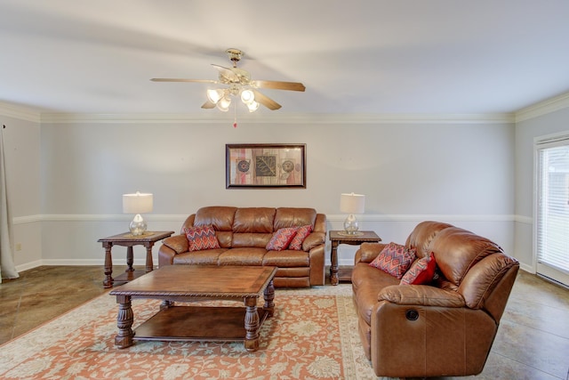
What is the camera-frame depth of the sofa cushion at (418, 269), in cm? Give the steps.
Edge pixels: (400, 283), (436, 264)
Real size parallel to the image plane ≈ 33.1 cm
Apparent size = √((436 - 400)² + (283 - 264)²) = 41 px
Focal length ≈ 300 px
Distance from the camera = focal length · real size / apparent size = 300 · 33.1 / 41 = 242.2 cm
